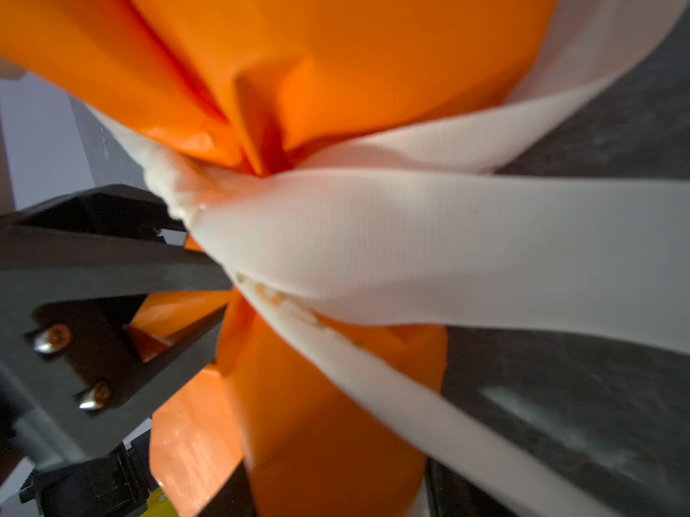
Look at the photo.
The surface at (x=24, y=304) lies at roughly 7.9 centimetres from the camera.
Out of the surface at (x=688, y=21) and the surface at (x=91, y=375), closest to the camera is the surface at (x=688, y=21).
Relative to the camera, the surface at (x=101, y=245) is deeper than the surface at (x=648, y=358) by 2.8 centimetres.
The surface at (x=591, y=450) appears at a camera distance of 7.3 centimetres.
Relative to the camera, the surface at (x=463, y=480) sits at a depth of 6.1 centimetres.
